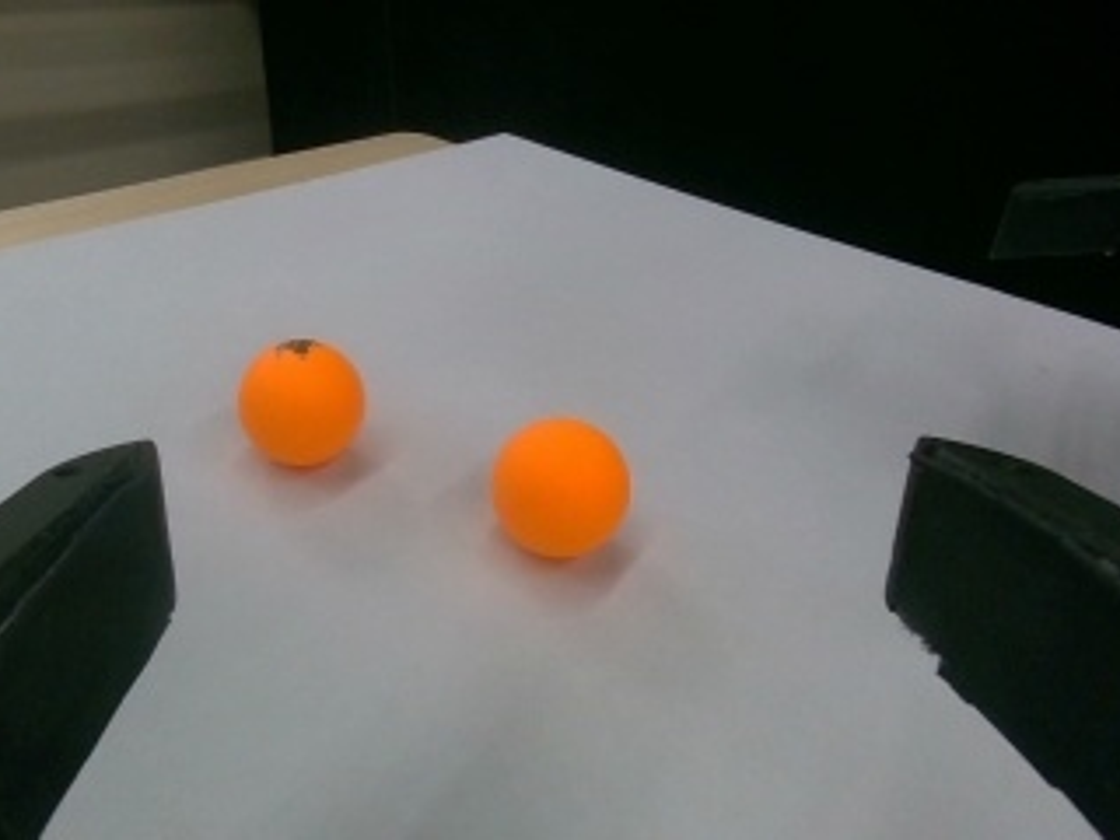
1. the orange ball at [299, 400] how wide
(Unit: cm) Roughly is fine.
4 cm wide.
